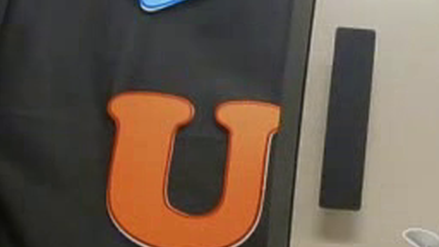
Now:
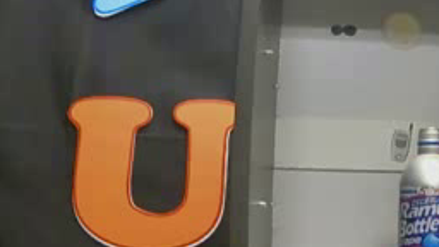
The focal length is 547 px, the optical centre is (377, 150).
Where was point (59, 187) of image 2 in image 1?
[94, 183]
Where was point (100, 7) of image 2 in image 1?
[146, 2]
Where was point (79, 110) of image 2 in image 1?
[119, 105]
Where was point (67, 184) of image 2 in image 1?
[103, 180]
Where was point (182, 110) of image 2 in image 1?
[225, 111]
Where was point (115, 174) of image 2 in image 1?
[152, 172]
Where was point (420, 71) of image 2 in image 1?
out of view
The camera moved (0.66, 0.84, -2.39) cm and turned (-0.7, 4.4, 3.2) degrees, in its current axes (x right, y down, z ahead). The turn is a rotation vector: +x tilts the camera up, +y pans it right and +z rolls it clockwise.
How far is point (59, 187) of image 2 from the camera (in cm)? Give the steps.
Match in image 1: (94, 183)
Lens distortion: too large to triangulate
Estimated depth ≈ 80.6 cm
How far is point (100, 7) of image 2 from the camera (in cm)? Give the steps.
Match in image 1: (146, 2)
Lens distortion: too large to triangulate
Estimated depth ≈ 91.6 cm
